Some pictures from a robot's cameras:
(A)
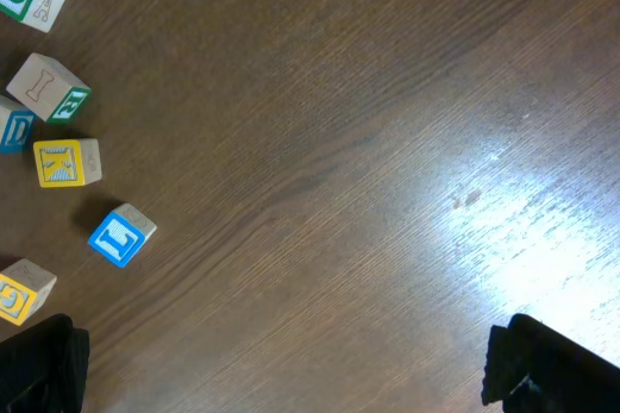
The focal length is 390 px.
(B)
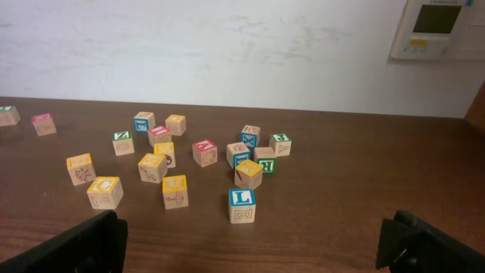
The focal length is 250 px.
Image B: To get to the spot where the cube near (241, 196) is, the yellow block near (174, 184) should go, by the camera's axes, 3.5 inches to the right, 0.4 inches down and 0.5 inches back.
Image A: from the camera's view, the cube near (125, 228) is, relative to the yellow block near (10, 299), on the right.
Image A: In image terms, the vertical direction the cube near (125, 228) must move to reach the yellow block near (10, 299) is down.
